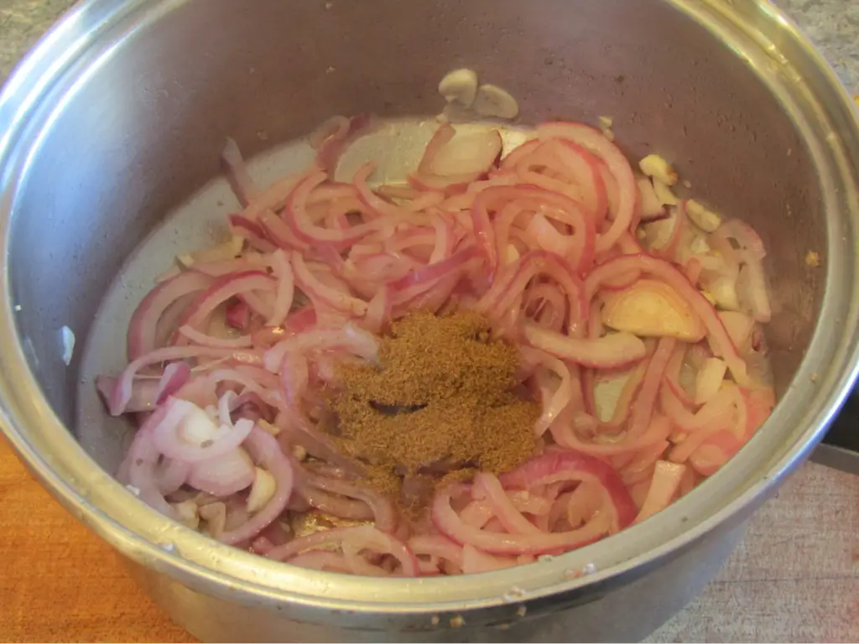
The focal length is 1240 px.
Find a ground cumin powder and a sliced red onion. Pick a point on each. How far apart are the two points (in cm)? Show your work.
Ground cumin powder: at (434, 402), depth ≈ 34.9 cm
Sliced red onion: at (511, 540), depth ≈ 32.8 cm
Offset in the image plane ≈ 4.0 cm
Depth offset = 34.9 - 32.8 = 2.1 cm
Total distance = √(offset in the image plane² + depth offset²) = √(4.0² + 2.1²) = 4.5 cm
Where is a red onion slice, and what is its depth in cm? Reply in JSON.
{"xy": [282, 479], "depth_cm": 34.7}
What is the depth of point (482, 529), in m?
0.34
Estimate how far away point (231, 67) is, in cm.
39.8
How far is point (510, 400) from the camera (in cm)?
35.7
